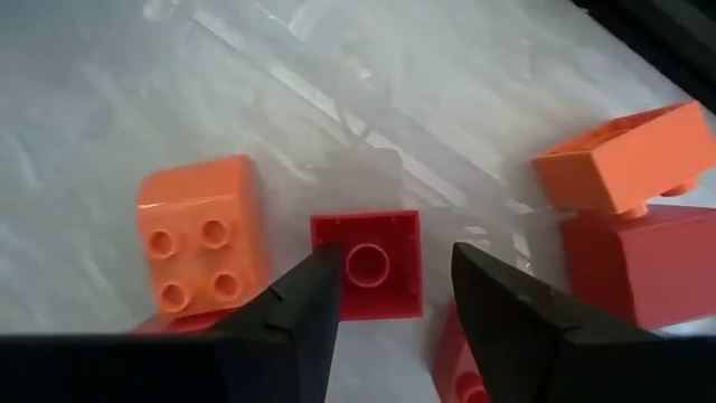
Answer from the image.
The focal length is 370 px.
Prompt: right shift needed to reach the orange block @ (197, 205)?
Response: No.

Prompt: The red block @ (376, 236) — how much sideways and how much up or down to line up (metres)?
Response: Left by 0.005 meters, up by 0.008 meters.

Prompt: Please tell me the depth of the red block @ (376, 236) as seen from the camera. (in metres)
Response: 0.107 meters.

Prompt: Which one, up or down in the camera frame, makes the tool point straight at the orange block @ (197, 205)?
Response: Up.

